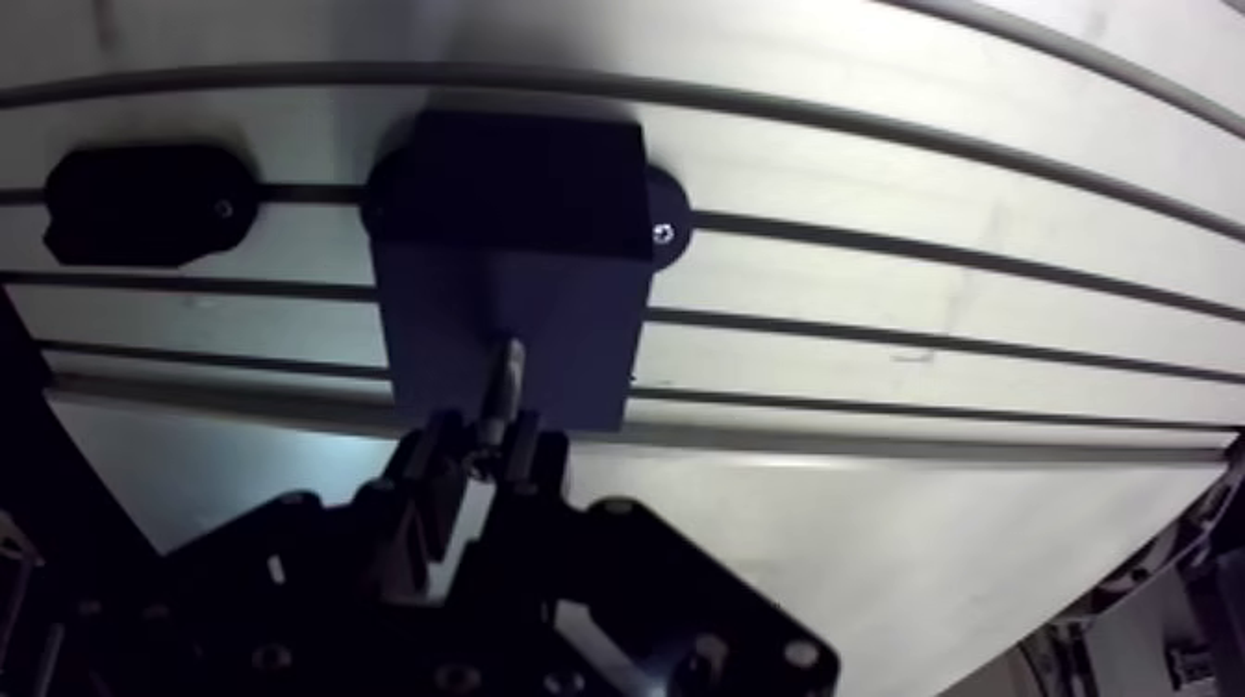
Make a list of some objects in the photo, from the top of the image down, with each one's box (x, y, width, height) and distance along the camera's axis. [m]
black plastic bracket: [359, 111, 332, 319]; 0.181 m
black plastic bracket: [44, 145, 215, 122]; 0.221 m

